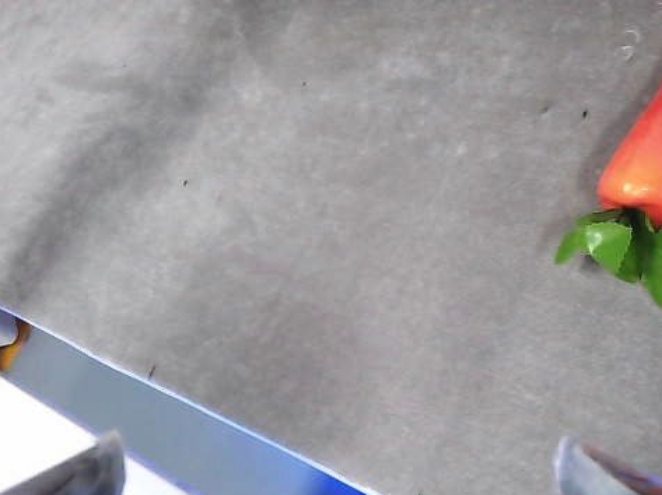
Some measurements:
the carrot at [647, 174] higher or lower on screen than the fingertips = higher
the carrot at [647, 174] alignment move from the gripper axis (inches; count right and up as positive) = [5.8, 1.3]
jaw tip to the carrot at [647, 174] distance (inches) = 9.9
